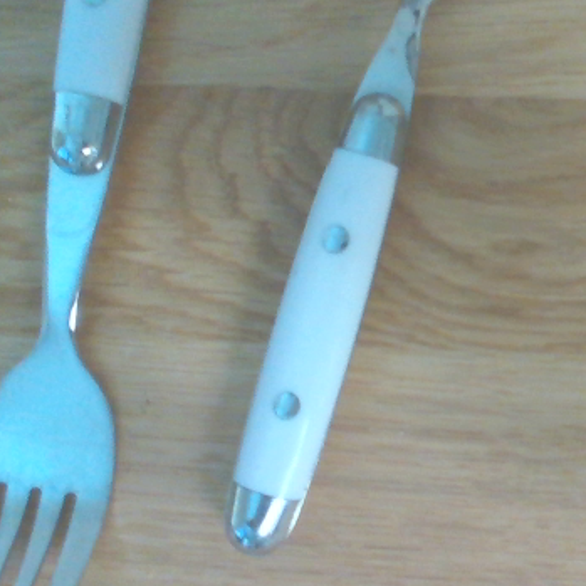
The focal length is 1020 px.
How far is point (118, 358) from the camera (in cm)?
20.3
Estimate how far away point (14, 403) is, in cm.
19.8
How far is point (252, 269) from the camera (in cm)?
20.3
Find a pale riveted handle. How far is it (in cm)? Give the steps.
Location: (319, 316)
Edges: (267, 493), (366, 157)
Size in the image = √((366 - 267)² + (493 - 157)²) = 350 px
Actual size ≈ 6.4 cm
Distance = focal length × actual size / size in the image = 1020 × 6.4 / 350 = 18.7 cm
